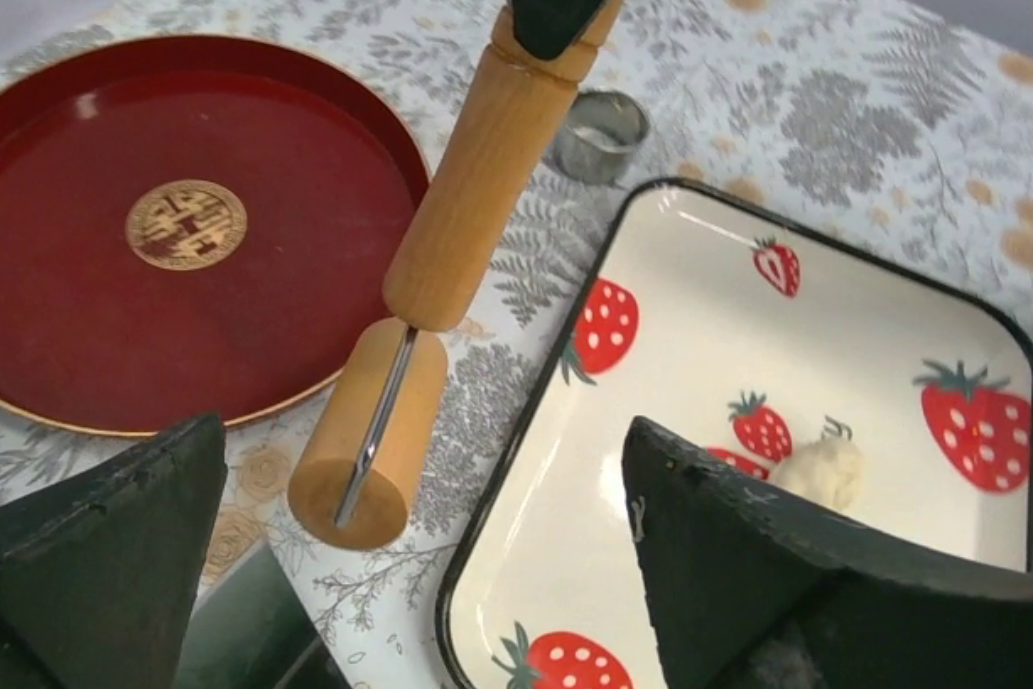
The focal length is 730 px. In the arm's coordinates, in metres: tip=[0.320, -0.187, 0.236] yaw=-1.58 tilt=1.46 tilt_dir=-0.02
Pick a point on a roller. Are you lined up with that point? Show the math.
Roller: pixel (362, 461)
Where the gripper would land if lowered vertically: (387, 647)
Error right in the picture ≈ -0.013 m
Error up in the picture ≈ 0.024 m
Picture right, in the arm's axes = (cos(yaw), sin(yaw)) = (cos(-1.58), sin(-1.58)) = (-0.009, -1.000)
Picture up, in the arm's axes = (-sin(yaw), cos(yaw)) = (1.000, -0.009)
Move = error right × picture right + error up × picture up = -0.013 × (-0.009, -1.000) + 0.024 × (1.000, -0.009) = (0.024, 0.013) m
New position = tip + move = (0.320, -0.187) + (0.024, 0.013) = (0.344, -0.174) m
Distance to move = √(0.024² + 0.013²) = 0.027 m
Lined up (within 0.02 m)? 0.027 ≥ 0.02, so no
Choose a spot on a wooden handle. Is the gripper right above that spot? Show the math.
Wooden handle: pixel (525, 88)
Where the gripper would land if lowered vertically: (387, 647)
Error right in the picture ≈ 0.026 m
Error up in the picture ≈ 0.092 m
Picture right, in the arm's axes = (cos(yaw), sin(yaw)) = (cos(-1.58), sin(-1.58)) = (-0.009, -1.000)
Picture up, in the arm's axes = (-sin(yaw), cos(yaw)) = (1.000, -0.009)
Move = error right × picture right + error up × picture up = 0.026 × (-0.009, -1.000) + 0.092 × (1.000, -0.009) = (0.092, -0.027) m
New position = tip + move = (0.320, -0.187) + (0.092, -0.027) = (0.412, -0.214) m
Distance to move = √(0.092² + (-0.027)²) = 0.096 m
Lined up (within 0.02 m)? 0.096 ≥ 0.02, so no
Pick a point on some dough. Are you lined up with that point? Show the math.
Dough: pixel (819, 473)
Where the gripper would land if lowered vertically: (387, 647)
Error right in the picture ≈ 0.213 m
Error up in the picture ≈ 0.079 m
Picture right, in the arm's axes = (cos(yaw), sin(yaw)) = (cos(-1.58), sin(-1.58)) = (-0.009, -1.000)
Picture up, in the arm's axes = (-sin(yaw), cos(yaw)) = (1.000, -0.009)
Move = error right × picture right + error up × picture up = 0.213 × (-0.009, -1.000) + 0.079 × (1.000, -0.009) = (0.077, -0.214) m
New position = tip + move = (0.320, -0.187) + (0.077, -0.214) = (0.397, -0.401) m
Distance to move = √(0.077² + (-0.214)²) = 0.227 m
Lined up (within 0.02 m)? 0.227 ≥ 0.02, so no
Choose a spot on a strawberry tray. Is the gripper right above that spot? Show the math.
Strawberry tray: pixel (753, 335)
Where the gripper would land if lowered vertically: (387, 647)
Error right in the picture ≈ 0.215 m
Error up in the picture ≈ 0.180 m
Picture right, in the arm's axes = (cos(yaw), sin(yaw)) = (cos(-1.58), sin(-1.58)) = (-0.009, -1.000)
Picture up, in the arm's axes = (-sin(yaw), cos(yaw)) = (1.000, -0.009)
Move = error right × picture right + error up × picture up = 0.215 × (-0.009, -1.000) + 0.180 × (1.000, -0.009) = (0.178, -0.217) m
New position = tip + move = (0.320, -0.187) + (0.178, -0.217) = (0.498, -0.404) m
Distance to move = √(0.178² + (-0.217)²) = 0.281 m
Lined up (within 0.02 m)? 0.281 ≥ 0.02, so no
